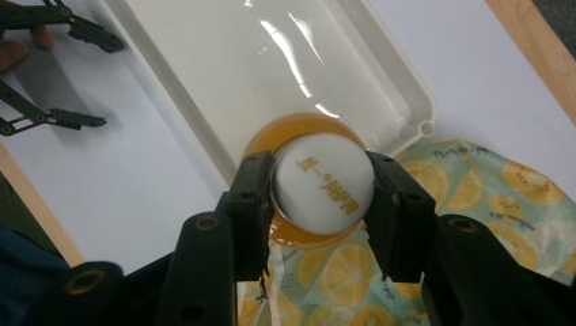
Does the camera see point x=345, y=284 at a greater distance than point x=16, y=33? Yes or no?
no
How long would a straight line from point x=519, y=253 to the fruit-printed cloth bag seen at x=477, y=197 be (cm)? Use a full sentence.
From point x=519, y=253 to the fruit-printed cloth bag seen at x=477, y=197 it is 5.2 centimetres.
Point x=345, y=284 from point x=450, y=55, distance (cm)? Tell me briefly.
Straight-line distance, point x=345, y=284 to point x=450, y=55: 27.0 centimetres.
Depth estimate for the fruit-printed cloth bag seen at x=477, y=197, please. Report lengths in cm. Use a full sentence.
From the viewpoint of this photo, the fruit-printed cloth bag seen at x=477, y=197 is 26.0 centimetres away.
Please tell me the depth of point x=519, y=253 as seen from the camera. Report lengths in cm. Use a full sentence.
The distance from the camera to point x=519, y=253 is 23.6 centimetres.
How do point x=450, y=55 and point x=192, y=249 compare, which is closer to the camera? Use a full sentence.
Comparing how far point x=450, y=55 and point x=192, y=249 are from the camera, the nearer is point x=192, y=249.
